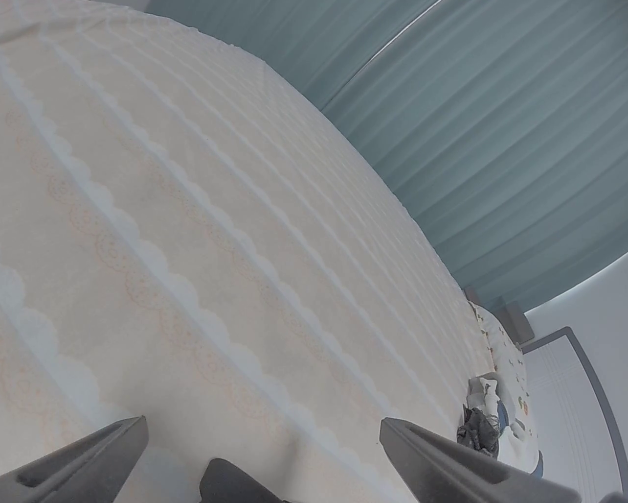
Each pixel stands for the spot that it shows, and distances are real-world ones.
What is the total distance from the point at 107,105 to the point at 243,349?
251mm

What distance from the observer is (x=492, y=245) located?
1375 millimetres

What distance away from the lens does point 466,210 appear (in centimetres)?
135.8

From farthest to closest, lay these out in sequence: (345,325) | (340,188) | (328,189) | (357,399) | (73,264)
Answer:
(340,188) > (328,189) > (345,325) > (357,399) > (73,264)

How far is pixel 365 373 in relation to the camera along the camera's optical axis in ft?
0.731

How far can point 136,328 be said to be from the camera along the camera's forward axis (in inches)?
4.01

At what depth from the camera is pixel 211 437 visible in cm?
9.6

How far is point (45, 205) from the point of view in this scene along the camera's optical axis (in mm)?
95

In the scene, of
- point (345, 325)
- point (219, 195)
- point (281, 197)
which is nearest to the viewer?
point (219, 195)

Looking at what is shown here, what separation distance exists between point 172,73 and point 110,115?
0.203 metres

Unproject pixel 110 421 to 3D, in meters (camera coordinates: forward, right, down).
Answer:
(0.068, -0.084, 0.069)

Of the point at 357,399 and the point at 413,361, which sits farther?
the point at 413,361

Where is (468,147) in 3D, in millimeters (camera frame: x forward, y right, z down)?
(1240, 813, -558)

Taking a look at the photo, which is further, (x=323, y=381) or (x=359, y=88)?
(x=359, y=88)

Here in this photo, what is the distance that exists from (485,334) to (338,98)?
135.1cm

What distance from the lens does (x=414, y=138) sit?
131.1 cm

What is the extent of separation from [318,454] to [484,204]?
1.558 metres

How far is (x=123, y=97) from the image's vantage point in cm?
19.9

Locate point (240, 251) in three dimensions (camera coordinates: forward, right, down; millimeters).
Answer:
(192, -56, 0)

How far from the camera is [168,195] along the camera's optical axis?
17.0 cm

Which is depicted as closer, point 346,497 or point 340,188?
point 346,497

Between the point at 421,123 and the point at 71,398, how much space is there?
61.50 inches

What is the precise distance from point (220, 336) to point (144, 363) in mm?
48
